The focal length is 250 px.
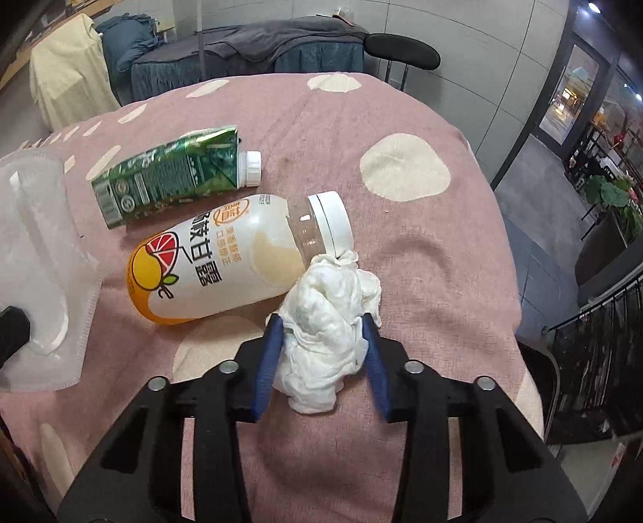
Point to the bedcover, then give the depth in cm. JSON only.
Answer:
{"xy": [401, 262], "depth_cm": 13.4}

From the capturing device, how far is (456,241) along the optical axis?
0.439 feet

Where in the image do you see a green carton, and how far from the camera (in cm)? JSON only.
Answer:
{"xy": [168, 172], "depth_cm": 14.2}

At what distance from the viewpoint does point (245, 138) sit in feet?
0.645

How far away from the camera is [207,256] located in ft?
0.368

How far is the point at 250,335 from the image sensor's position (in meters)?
0.134

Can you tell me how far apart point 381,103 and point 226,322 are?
248mm

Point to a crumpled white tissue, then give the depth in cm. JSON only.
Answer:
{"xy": [329, 298], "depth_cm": 10.7}

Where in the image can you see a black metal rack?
(594, 354)

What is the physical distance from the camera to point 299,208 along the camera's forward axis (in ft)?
0.430

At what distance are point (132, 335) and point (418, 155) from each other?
241 millimetres

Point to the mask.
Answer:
(36, 262)

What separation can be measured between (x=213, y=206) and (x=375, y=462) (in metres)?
0.189

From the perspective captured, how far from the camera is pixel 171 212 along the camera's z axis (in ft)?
0.553

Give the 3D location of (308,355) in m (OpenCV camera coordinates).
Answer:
(-0.006, 0.041, 0.101)

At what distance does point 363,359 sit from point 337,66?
0.954 meters

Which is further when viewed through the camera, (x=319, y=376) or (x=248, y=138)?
(x=248, y=138)

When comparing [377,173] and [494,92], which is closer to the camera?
[377,173]

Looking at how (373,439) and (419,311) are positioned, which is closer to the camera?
(373,439)

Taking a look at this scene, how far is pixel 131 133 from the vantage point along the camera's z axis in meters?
0.248

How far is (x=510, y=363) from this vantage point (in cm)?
8.7

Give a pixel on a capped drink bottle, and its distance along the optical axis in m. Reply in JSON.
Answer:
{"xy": [226, 258], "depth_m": 0.113}

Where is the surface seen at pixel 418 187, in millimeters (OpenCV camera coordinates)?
(64, -49, 152)
